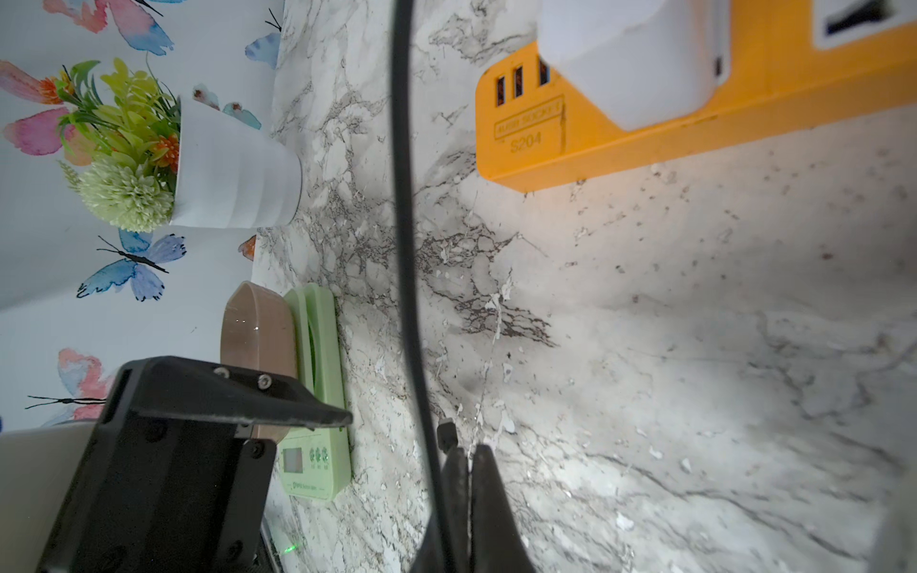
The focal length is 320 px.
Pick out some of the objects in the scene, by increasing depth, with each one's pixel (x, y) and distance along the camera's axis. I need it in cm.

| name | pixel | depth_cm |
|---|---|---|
| orange power strip | [535, 131] | 13.3 |
| brown plastic bowl | [258, 333] | 25.2 |
| artificial flower plant | [129, 183] | 28.5 |
| white flower pot | [231, 174] | 33.3 |

